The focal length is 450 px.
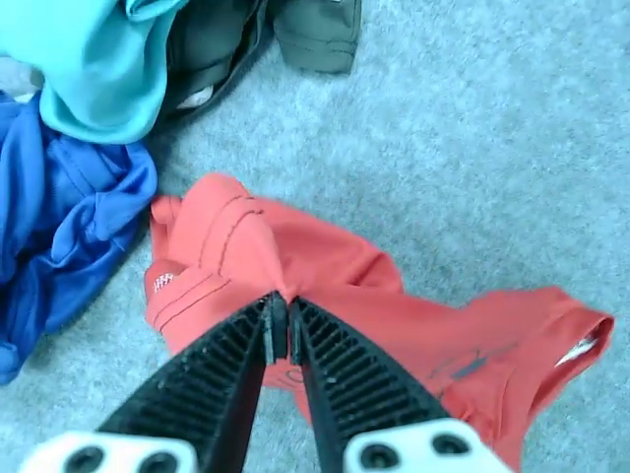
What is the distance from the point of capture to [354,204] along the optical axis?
0.289m

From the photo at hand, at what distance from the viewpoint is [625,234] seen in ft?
0.963

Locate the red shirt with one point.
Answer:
[335,297]

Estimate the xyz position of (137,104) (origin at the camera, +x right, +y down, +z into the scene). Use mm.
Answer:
(-84, -64, 229)

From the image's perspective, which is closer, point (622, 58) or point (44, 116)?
point (44, 116)

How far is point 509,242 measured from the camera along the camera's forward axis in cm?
29.4

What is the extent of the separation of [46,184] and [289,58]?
155mm

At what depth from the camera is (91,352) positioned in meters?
0.287

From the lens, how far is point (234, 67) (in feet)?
0.895

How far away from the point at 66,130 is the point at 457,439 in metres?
0.219

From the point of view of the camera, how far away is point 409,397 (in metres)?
0.088

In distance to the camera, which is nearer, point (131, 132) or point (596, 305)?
point (131, 132)

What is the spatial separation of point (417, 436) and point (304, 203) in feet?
0.717

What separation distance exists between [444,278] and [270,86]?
16.6 cm

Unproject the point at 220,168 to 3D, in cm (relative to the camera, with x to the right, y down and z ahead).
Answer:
(-5.3, -4.0, 28.5)

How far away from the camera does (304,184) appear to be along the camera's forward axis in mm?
287

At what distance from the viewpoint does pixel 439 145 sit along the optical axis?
290 millimetres

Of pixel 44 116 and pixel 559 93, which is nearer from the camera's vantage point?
pixel 44 116
